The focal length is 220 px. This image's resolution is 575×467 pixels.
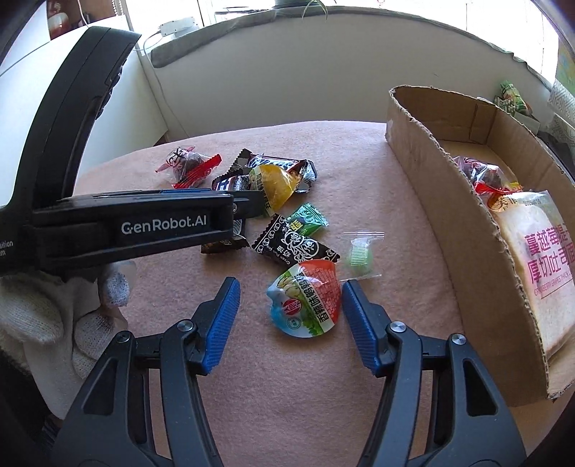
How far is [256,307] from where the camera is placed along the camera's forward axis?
0.124 metres

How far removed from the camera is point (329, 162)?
0.637 feet

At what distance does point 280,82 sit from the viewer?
0.532 meters

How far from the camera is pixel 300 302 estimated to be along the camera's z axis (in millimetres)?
107

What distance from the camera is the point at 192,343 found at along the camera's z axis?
0.070 metres

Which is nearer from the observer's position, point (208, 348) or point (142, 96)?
point (208, 348)

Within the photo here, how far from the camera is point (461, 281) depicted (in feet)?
0.310

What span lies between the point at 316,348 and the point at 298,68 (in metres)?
0.631

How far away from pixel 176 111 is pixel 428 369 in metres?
0.830

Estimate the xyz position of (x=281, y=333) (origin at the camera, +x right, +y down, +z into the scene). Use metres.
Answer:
(-0.004, 0.058, 0.111)

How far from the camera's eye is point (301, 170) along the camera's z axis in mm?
176

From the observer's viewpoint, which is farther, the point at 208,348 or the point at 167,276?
the point at 167,276

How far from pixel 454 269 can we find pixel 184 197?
144mm

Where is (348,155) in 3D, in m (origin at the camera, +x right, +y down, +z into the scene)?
(0.056, -0.068, 0.197)

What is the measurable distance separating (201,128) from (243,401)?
76.7cm

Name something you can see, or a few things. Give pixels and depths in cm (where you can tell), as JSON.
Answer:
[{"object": "black candy packet", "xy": [293, 246], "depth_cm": 13.1}, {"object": "bread bag", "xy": [539, 259]}, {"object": "cardboard box", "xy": [449, 187], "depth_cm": 9.6}, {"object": "red-edged packet", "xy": [482, 174]}, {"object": "green sweet", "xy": [359, 255], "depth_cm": 12.1}, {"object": "green packet", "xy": [307, 219], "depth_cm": 14.8}]

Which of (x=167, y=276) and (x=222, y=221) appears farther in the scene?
(x=167, y=276)

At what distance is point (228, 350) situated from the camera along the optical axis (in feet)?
0.355
